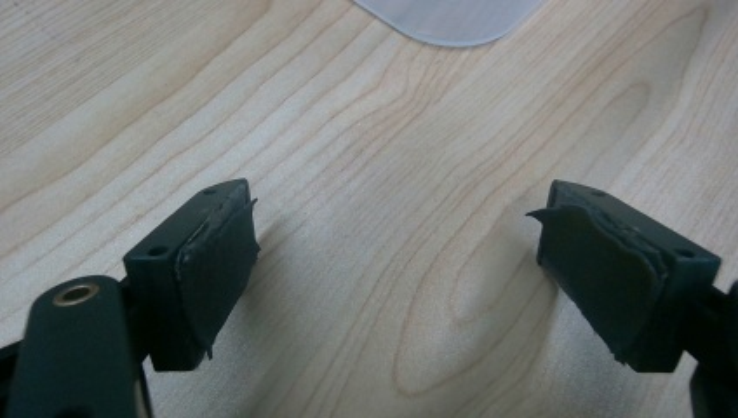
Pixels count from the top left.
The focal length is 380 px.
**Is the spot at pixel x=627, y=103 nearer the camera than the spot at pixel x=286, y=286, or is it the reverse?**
the spot at pixel x=286, y=286

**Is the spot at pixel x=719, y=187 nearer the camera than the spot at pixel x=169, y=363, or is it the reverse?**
the spot at pixel x=169, y=363

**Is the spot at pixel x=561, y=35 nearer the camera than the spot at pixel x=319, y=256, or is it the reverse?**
the spot at pixel x=319, y=256

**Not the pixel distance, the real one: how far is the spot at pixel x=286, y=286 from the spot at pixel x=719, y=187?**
approximately 12.9 cm

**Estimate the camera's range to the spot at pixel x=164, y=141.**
approximately 11.6 cm

